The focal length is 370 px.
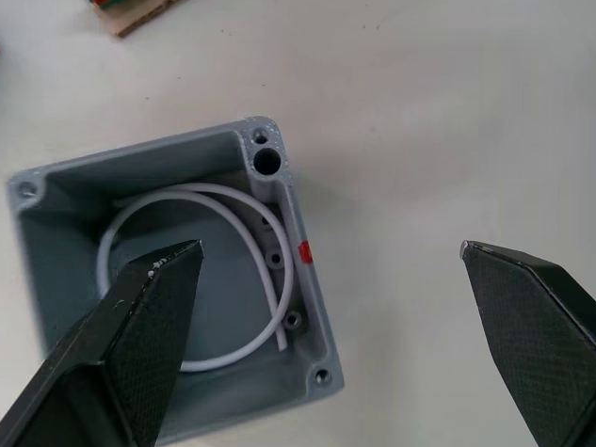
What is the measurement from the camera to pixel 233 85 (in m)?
0.14

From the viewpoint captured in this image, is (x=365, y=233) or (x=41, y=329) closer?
(x=41, y=329)

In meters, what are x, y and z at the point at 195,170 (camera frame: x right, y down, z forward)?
(-0.033, -0.017, 0.121)

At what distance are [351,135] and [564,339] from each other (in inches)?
3.86

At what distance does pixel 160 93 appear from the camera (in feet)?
0.45

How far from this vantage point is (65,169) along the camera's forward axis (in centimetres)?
9.4

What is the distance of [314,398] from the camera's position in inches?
3.81

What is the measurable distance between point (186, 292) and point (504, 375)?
0.07 metres

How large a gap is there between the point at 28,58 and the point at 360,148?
12.9 centimetres

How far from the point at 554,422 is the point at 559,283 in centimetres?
2.5

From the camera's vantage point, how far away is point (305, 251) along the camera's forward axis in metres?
0.10

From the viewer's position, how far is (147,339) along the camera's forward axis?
6.6 centimetres

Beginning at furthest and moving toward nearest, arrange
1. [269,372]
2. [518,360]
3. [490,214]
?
1. [490,214]
2. [269,372]
3. [518,360]

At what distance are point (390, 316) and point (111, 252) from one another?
9.8 centimetres

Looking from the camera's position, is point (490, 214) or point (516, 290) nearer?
point (516, 290)

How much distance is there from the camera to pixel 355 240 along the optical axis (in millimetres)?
135

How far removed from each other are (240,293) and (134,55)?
98mm

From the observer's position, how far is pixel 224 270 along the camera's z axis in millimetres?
131

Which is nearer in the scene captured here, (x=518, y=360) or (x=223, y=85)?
(x=518, y=360)

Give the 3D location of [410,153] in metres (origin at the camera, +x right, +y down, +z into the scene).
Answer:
(0.043, -0.027, 0.142)

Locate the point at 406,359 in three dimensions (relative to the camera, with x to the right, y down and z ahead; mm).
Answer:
(36, 45, 122)

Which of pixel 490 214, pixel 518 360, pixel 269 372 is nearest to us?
pixel 518 360

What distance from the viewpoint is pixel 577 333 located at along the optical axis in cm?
6.1
